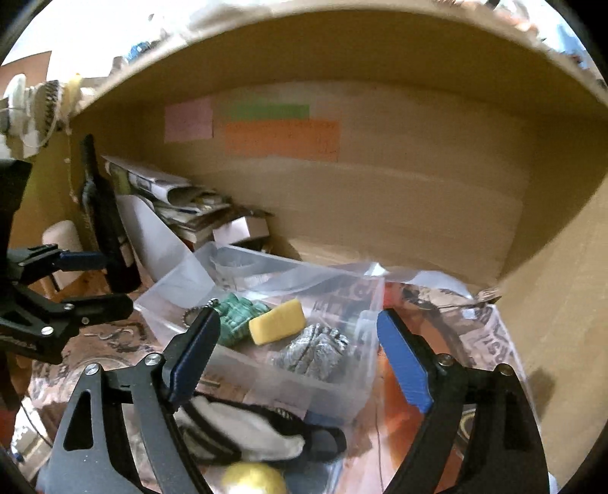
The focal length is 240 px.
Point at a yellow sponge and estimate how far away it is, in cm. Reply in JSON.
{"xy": [285, 319], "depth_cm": 26.0}
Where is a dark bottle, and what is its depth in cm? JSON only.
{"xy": [125, 271], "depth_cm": 33.0}
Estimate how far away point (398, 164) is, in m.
0.30
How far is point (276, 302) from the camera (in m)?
0.34
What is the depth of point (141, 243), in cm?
33.0
